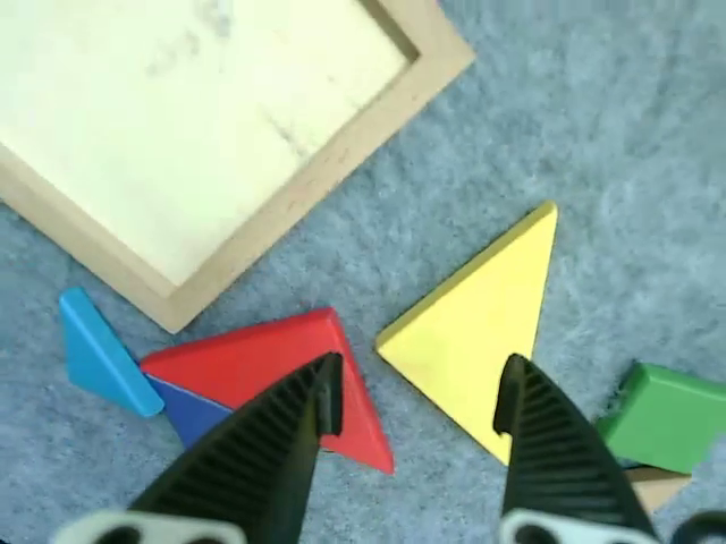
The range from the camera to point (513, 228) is 6 inches.
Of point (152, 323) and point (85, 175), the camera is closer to point (85, 175).
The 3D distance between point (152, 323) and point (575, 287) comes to 5 inches.
